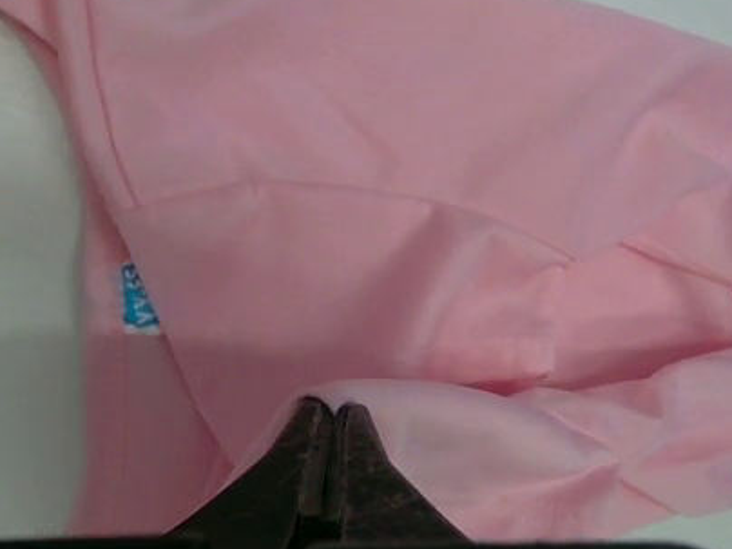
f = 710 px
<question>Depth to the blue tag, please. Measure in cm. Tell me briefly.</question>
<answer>The blue tag sits about 21.4 centimeters away.</answer>
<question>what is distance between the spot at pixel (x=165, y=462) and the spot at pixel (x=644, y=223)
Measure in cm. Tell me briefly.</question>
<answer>Just about 20.9 centimeters.</answer>
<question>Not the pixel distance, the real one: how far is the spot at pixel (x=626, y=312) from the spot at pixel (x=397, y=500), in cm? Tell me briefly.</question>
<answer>Around 24.5 centimeters, point to point.</answer>
